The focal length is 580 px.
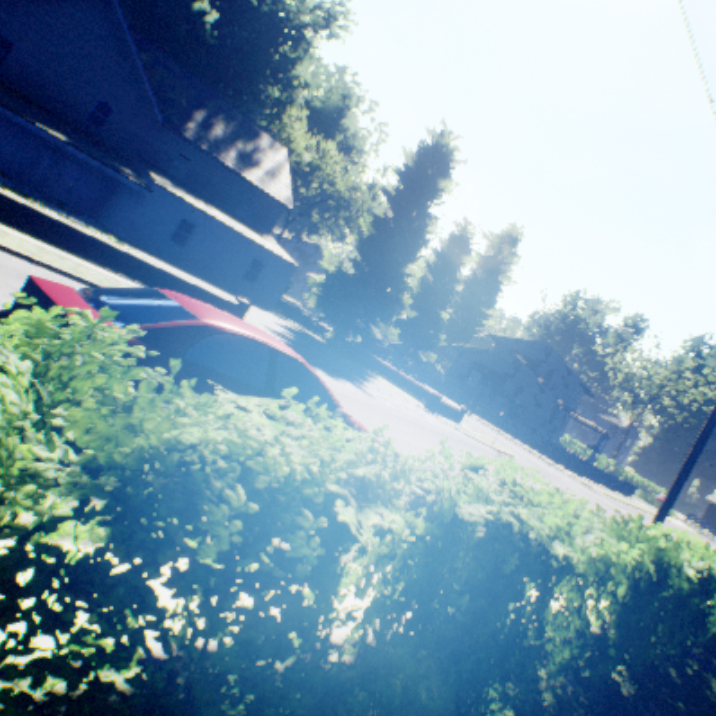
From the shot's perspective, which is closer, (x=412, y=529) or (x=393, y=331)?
(x=412, y=529)

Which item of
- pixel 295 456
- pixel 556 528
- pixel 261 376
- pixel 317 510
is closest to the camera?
pixel 295 456

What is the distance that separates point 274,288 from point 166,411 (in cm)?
3742

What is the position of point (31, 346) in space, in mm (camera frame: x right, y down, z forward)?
(-1043, -45, 2062)

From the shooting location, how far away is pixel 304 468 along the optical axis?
268 centimetres

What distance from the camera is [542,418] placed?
50.9 metres

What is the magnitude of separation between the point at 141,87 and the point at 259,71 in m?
16.0

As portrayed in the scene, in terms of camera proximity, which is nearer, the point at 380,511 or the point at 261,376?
the point at 380,511

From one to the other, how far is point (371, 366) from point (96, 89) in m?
21.7

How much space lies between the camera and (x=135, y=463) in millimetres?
1949

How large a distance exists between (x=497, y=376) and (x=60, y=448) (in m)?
53.4

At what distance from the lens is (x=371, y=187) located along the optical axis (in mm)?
50896

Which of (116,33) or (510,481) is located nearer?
(510,481)

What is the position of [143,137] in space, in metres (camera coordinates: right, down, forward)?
(-12.35, -13.11, 35.80)

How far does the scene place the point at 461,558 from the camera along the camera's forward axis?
11.0 ft

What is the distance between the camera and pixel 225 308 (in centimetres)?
2043

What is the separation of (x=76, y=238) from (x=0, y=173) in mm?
18160

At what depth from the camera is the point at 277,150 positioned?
4514 centimetres

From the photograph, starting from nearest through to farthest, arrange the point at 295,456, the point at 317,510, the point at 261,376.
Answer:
1. the point at 295,456
2. the point at 317,510
3. the point at 261,376

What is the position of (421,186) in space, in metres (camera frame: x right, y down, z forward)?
(4.21, -10.89, 35.72)

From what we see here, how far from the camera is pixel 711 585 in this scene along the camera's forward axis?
748 cm

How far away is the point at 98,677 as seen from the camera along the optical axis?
2.32 m

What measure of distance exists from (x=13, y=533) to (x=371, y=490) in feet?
4.79
